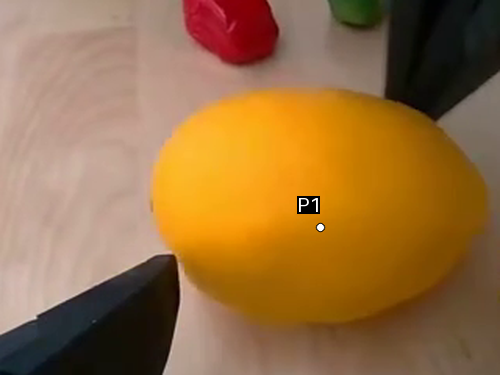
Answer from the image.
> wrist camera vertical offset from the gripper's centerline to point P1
0.8 inches up
